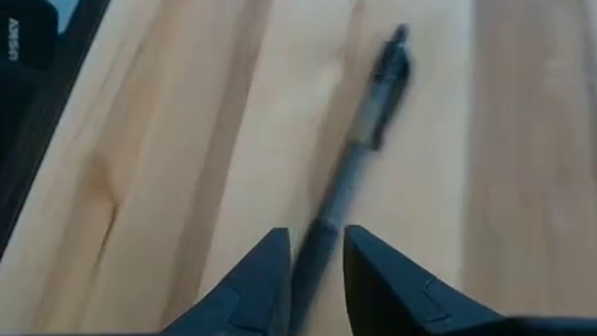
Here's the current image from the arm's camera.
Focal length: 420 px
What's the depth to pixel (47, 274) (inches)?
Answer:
Approximately 6.9 inches.
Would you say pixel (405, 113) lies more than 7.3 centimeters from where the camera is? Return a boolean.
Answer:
True
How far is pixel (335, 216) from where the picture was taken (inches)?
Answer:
Approximately 6.1 inches.
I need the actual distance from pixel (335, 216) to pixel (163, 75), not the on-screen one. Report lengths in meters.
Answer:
Approximately 0.114 meters.
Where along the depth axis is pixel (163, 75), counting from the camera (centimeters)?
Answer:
Approximately 20.4 centimeters.
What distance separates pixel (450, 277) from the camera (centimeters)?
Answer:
Approximately 13.9 centimeters.
